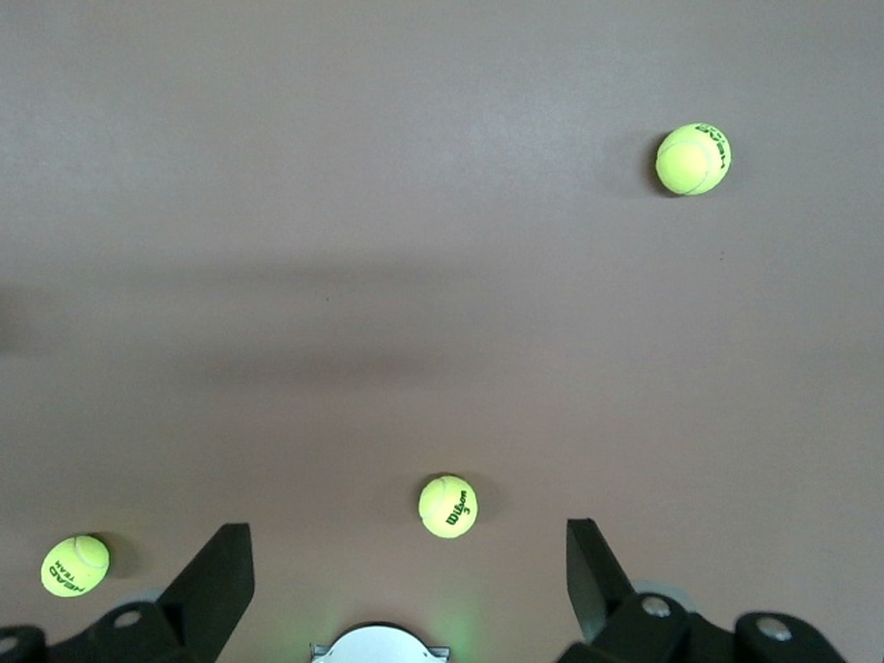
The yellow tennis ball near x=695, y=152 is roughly 2.5in across.
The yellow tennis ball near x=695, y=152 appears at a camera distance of 19.6in.
